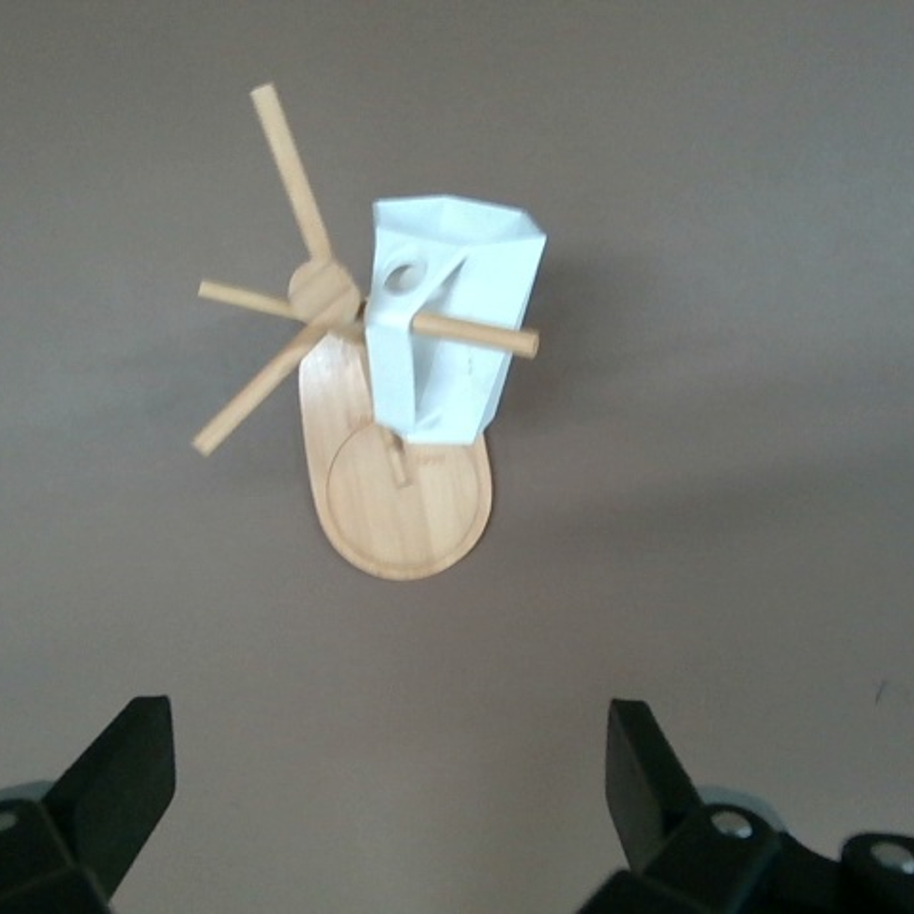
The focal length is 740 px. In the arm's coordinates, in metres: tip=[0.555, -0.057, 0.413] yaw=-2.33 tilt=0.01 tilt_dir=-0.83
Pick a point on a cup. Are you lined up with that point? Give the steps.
Cup: pixel (482, 277)
Spot straight below the gripper: (423, 507)
Offset right in the image ~ 0.032 m
Offset up in the image ~ 0.131 m
Image right, in the arm's axes = (cos(yaw), sin(yaw)) = (cos(-2.33), sin(-2.33)) = (-0.688, -0.725)
Image up, in the arm's axes = (-sin(yaw), cos(yaw)) = (0.725, -0.688)
Move = offset right * image right + offset up * image up = 0.032 * (-0.688, -0.725) + 0.131 * (0.725, -0.688) = (0.073, -0.113) m
Target = tip + move = (0.555, -0.057) + (0.073, -0.113) = (0.628, -0.170) m
Length of the move = sqrt(0.073**2 + (-0.113)**2) = 0.135 m
Lined up (within 0.02 m)? 0.135 >= 0.02, so no
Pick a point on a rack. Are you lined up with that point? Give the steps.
Rack: pixel (402, 518)
Spot straight below the gripper: (423, 507)
Offset right in the image ~ -0.016 m
Offset up in the image ~ -0.009 m
Image right, in the arm's axes = (cos(yaw), sin(yaw)) = (cos(-2.33), sin(-2.33)) = (-0.688, -0.725)
Image up, in the arm's axes = (-sin(yaw), cos(yaw)) = (0.725, -0.688)
Move = offset right * image right + offset up * image up = -0.016 * (-0.688, -0.725) + (-0.009) * (0.725, -0.688) = (0.004, 0.018) m
Target = tip + move = (0.555, -0.057) + (0.004, 0.018) = (0.559, -0.039) m
Length of the move = sqrt(0.004**2 + 0.018**2) = 0.018 m
Lined up (within 0.02 m)? 0.018 < 0.02, so yes
